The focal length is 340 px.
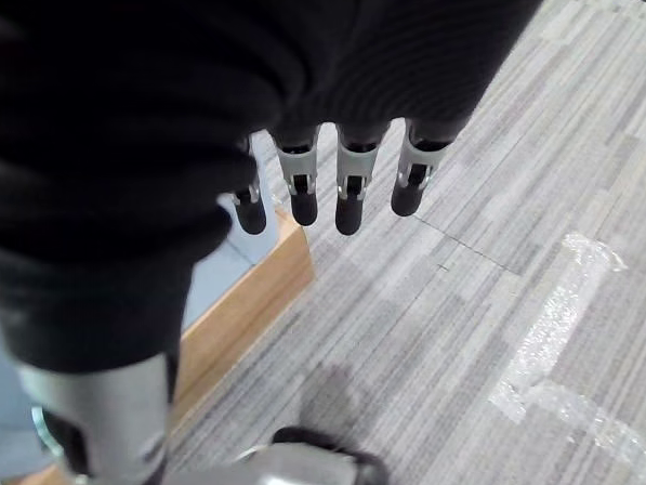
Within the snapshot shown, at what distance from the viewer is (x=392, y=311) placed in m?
0.615

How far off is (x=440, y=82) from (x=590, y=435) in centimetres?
63.0

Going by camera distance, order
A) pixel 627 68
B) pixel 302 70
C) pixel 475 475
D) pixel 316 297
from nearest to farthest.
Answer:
pixel 302 70 → pixel 475 475 → pixel 316 297 → pixel 627 68

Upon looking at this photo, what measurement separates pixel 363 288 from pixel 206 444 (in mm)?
379

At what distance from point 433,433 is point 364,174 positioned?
1.675 feet

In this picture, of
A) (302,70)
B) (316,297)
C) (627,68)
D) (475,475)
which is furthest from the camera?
(627,68)

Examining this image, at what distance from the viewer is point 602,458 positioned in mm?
472

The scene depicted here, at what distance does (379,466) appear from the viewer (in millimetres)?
497

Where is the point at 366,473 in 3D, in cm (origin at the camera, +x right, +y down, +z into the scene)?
(6.5, 34.8, 49.9)

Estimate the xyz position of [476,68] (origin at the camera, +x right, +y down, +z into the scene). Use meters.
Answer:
(0.027, -0.031, 0.065)

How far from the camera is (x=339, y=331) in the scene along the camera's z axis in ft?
1.989

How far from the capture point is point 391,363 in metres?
0.575

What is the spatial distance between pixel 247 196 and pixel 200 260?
4.90 inches

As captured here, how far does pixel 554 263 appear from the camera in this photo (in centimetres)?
61.1

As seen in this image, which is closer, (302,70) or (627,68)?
(302,70)

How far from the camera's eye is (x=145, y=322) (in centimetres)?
7.7

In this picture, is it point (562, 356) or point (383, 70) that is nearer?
point (383, 70)

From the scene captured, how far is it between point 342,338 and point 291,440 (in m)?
0.184

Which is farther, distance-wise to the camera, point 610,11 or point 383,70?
point 610,11

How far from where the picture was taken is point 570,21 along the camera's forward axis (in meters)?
0.877

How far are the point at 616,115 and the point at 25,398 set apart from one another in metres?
1.047

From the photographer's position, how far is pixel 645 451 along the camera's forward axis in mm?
468

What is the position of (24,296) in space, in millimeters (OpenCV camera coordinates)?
(-61, 11, 66)
